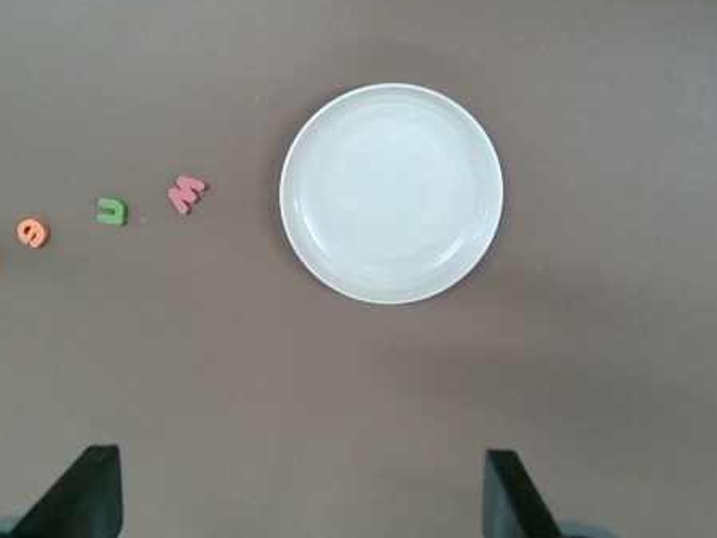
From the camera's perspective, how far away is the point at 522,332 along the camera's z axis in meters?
0.606

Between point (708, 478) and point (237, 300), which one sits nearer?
point (237, 300)

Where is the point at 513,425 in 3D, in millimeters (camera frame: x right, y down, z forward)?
(155, 157, 631)

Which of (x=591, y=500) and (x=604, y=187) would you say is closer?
(x=604, y=187)

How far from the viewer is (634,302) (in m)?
0.598

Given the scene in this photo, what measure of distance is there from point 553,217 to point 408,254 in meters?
0.140

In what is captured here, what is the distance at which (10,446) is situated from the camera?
0.640m

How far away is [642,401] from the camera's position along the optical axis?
62.5cm

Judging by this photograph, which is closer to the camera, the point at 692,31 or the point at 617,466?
the point at 692,31

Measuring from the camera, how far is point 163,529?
2.181 ft

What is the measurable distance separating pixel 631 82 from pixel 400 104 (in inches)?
8.23

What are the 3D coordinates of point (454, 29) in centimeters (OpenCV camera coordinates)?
(8.4, -21.1, 53.3)

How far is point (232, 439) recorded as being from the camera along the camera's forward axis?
0.637 m

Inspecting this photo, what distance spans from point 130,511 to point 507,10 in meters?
0.623

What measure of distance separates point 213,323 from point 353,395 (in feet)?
0.513

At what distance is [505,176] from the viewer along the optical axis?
567 mm

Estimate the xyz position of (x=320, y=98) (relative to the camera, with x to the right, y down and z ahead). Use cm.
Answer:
(-3.5, -15.4, 54.9)

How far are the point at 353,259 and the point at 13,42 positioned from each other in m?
0.364

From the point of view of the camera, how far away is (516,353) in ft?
2.008

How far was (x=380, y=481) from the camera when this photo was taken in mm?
649

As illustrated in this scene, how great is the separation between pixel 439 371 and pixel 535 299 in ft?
0.382
